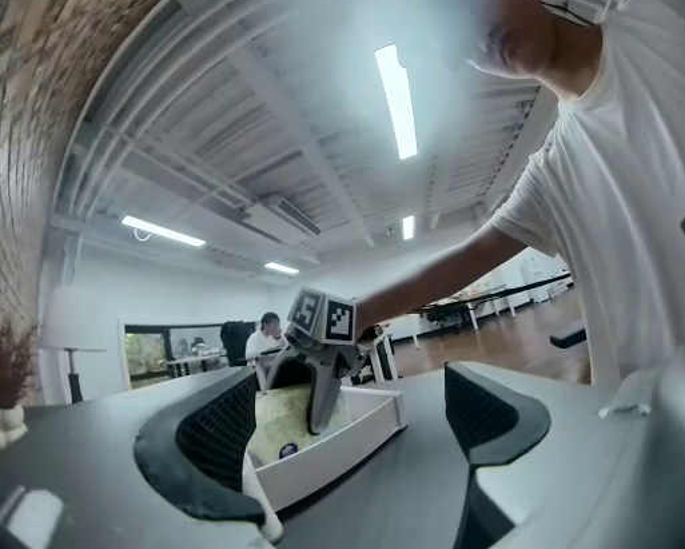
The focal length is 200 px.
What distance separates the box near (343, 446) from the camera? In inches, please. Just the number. 8.4
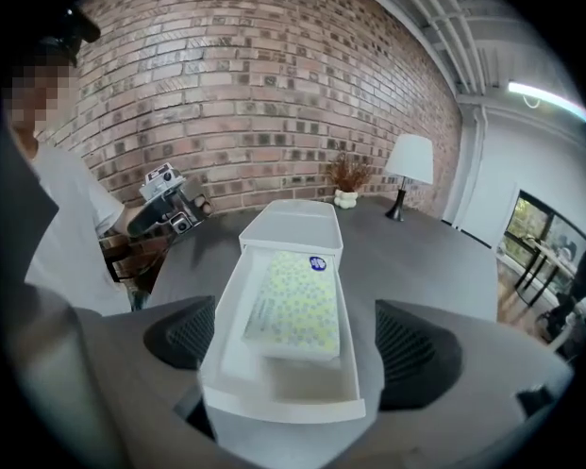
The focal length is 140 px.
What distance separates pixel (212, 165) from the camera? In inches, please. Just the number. 18.3
